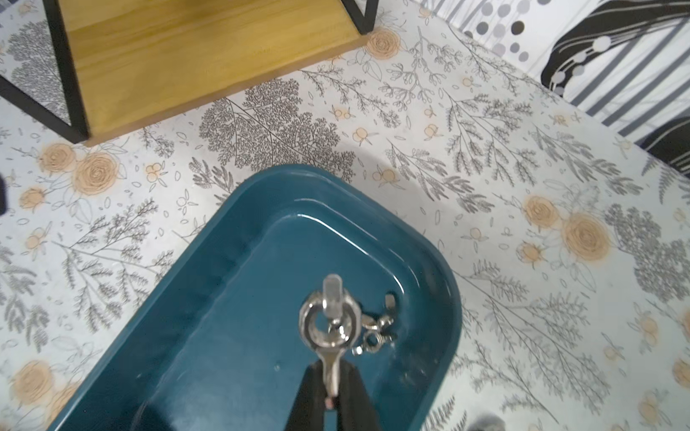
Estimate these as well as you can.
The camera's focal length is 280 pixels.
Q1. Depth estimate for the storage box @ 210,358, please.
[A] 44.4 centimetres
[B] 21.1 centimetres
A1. [B] 21.1 centimetres

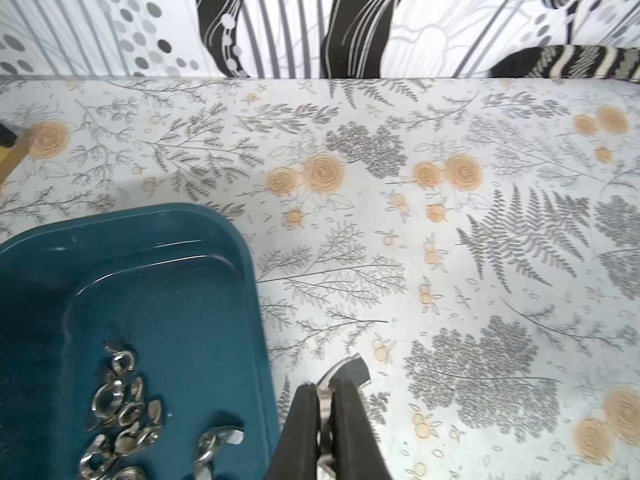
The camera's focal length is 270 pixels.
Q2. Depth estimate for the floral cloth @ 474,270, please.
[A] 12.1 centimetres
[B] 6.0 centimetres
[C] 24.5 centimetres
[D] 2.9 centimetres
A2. [C] 24.5 centimetres

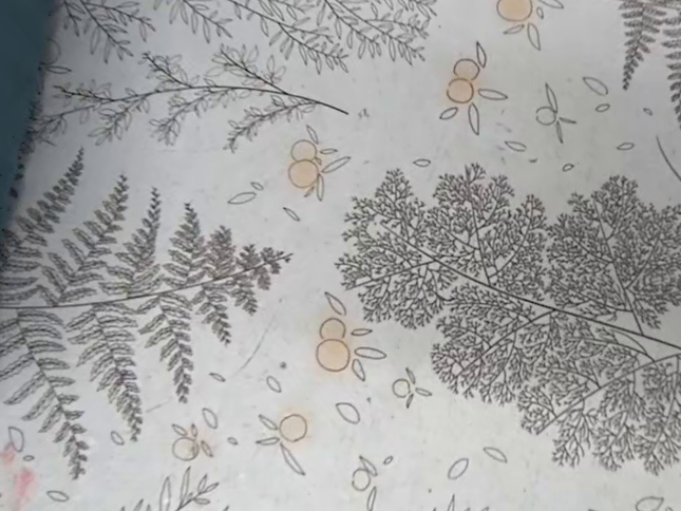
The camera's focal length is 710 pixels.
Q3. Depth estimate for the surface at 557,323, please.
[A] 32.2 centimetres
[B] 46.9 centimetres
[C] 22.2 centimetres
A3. [C] 22.2 centimetres

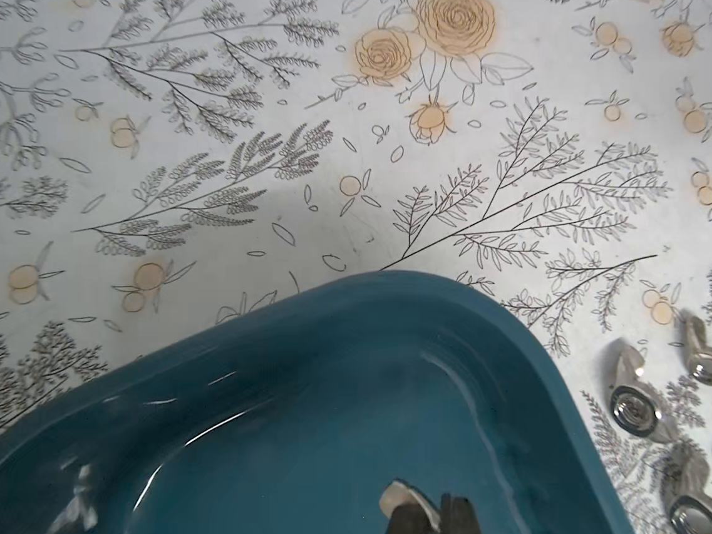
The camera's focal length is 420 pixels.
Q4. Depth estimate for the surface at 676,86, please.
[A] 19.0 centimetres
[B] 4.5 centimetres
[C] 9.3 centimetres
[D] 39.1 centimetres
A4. [A] 19.0 centimetres

